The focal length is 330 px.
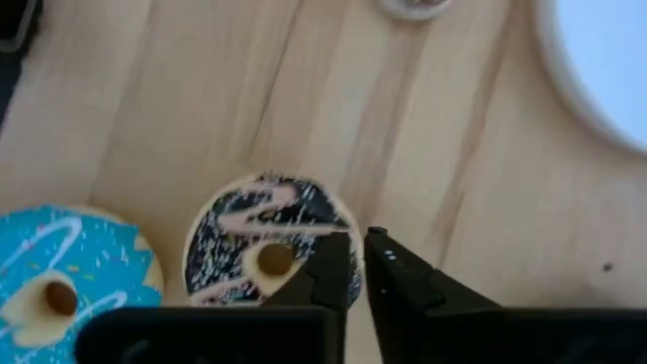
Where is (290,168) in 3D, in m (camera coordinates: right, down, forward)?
(-0.018, -0.008, 0.168)

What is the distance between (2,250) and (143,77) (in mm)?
90

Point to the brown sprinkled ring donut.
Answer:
[268, 254]

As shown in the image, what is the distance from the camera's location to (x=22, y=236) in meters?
0.126

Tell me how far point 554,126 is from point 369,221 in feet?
0.409

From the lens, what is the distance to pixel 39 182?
15.0cm

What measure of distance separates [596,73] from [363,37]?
0.140m

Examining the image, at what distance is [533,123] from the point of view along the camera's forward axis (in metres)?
0.189

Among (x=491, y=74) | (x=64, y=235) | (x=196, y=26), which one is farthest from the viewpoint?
(x=491, y=74)

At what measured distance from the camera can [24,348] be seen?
0.422 feet

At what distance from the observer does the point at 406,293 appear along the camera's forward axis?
64 millimetres

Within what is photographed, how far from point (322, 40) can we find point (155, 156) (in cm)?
10.2

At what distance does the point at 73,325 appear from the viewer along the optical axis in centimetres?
13.2

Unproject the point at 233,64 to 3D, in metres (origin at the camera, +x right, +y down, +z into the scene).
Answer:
(-0.046, -0.060, 0.163)

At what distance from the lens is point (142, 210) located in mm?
157

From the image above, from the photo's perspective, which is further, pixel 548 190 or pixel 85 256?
pixel 548 190

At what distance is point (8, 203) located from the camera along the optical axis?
0.487ft

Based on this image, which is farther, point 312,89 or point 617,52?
point 617,52
